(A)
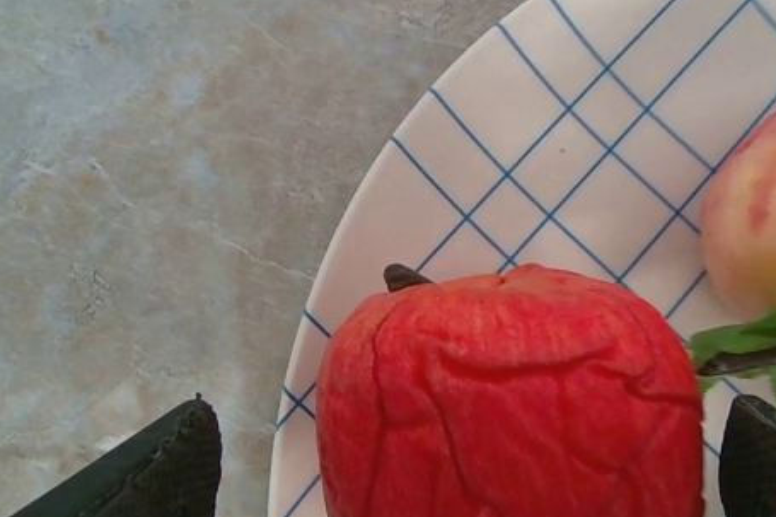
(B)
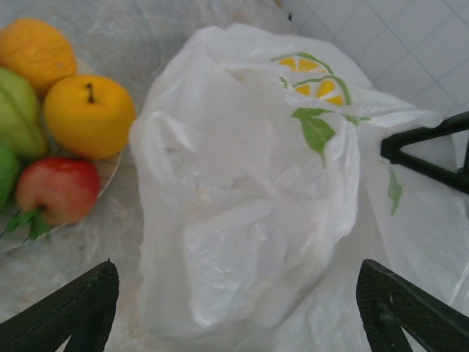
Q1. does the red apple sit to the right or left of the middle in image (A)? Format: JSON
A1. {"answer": "right"}

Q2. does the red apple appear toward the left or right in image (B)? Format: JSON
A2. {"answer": "left"}

